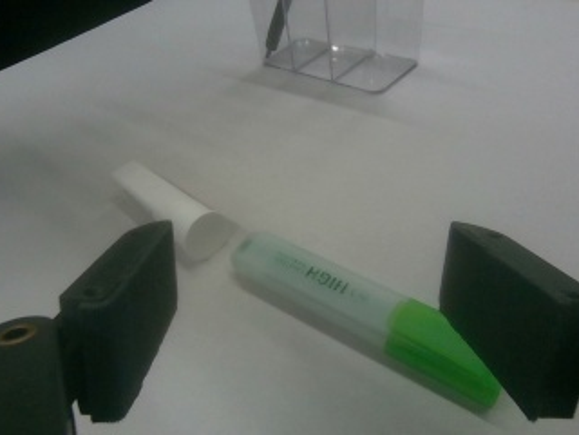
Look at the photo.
> Compute the norm of the vector from the white tube at (x=167, y=207) to the green highlighter at (x=342, y=299). Give it in centimeters. Answer in JSON.
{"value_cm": 10.5}
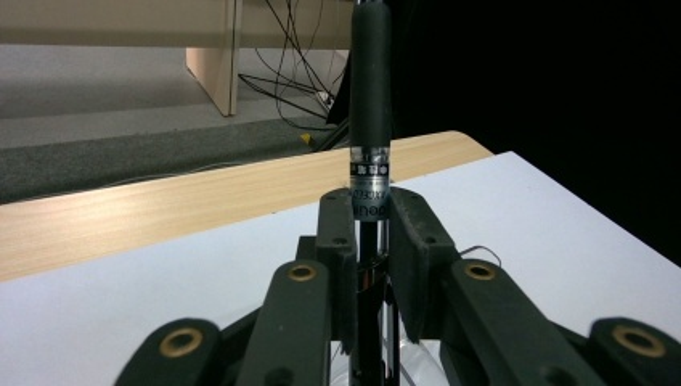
> Compute the norm of the vector from the surface at (x=8, y=142) to the surface at (x=461, y=238). Give it in centimeters. Answer in JSON.
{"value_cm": 160.8}
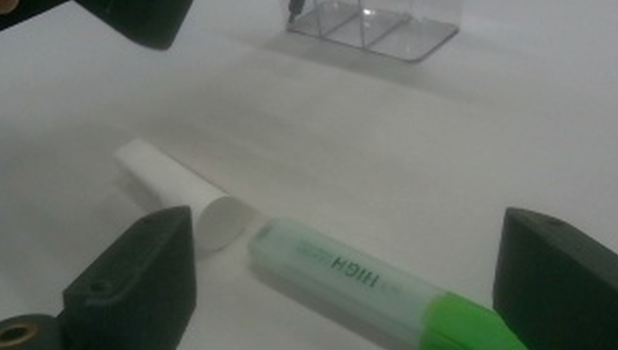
> Compute the norm of the vector from the highlighter at (x=391, y=303) to the surface at (x=428, y=84). Give it in centimeters. Answer in JSON.
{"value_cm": 16.6}
